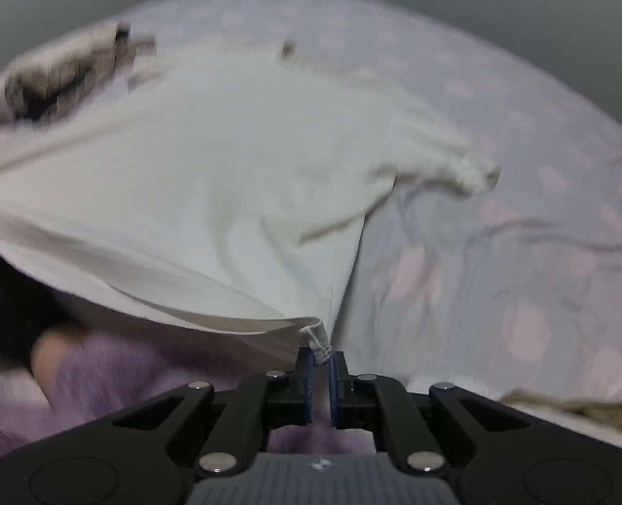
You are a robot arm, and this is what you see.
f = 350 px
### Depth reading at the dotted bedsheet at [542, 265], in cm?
The depth at the dotted bedsheet at [542, 265] is 41 centimetres.

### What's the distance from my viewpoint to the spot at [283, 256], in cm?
From the lens, the spot at [283, 256] is about 38 centimetres away.

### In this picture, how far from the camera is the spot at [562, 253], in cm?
The spot at [562, 253] is at a depth of 43 centimetres.

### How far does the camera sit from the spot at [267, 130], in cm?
The estimated depth of the spot at [267, 130] from the camera is 52 centimetres.

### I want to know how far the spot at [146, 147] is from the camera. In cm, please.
Relative to the camera, the spot at [146, 147] sits at a depth of 48 centimetres.

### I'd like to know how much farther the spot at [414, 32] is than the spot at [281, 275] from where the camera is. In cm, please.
In this image, the spot at [414, 32] is behind the spot at [281, 275] by roughly 54 centimetres.

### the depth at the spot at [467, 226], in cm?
The depth at the spot at [467, 226] is 44 centimetres.

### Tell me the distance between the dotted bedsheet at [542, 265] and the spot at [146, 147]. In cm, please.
The Euclidean distance from the dotted bedsheet at [542, 265] to the spot at [146, 147] measures 58 centimetres.

